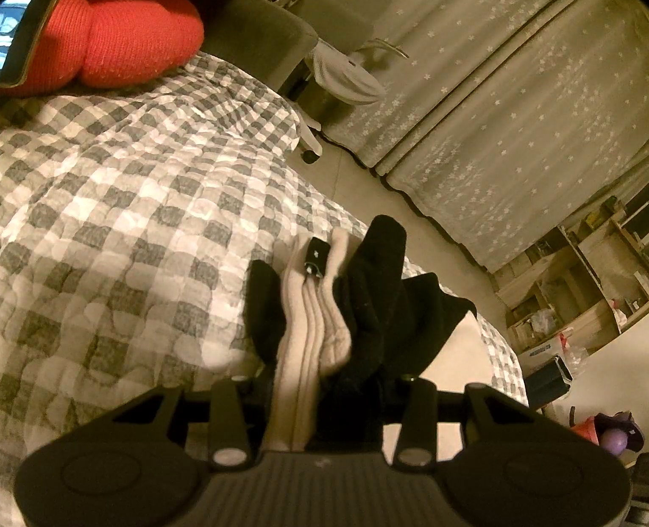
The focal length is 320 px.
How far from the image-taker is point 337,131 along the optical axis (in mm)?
1632

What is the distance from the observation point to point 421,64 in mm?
1362

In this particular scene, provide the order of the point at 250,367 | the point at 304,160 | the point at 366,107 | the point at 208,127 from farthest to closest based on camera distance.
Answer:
the point at 366,107, the point at 304,160, the point at 208,127, the point at 250,367

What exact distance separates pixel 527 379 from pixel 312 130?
162.9cm

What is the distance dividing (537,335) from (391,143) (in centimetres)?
142.1

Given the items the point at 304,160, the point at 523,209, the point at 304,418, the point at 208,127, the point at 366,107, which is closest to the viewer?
the point at 304,418

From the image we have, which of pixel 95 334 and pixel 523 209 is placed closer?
pixel 95 334

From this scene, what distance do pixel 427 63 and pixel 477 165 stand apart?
648mm

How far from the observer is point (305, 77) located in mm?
1209

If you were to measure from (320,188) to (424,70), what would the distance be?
89.9 cm

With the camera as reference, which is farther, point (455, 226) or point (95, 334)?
point (455, 226)

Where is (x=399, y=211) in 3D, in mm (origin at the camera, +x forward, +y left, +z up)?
(1700, -408, 289)

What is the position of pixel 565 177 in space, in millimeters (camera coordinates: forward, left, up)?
(1555, -1546, 593)

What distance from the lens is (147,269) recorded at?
141mm

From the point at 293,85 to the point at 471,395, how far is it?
147.3 cm

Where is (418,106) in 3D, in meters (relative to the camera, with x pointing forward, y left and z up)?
(1.498, -0.496, 0.850)

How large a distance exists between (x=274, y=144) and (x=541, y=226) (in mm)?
2059

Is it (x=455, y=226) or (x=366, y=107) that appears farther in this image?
(x=455, y=226)

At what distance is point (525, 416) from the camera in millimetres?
65

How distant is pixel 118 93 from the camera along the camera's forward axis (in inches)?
9.10

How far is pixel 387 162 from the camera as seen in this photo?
1706 millimetres

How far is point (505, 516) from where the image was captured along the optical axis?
0.035m

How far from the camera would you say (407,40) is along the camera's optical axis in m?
1.289
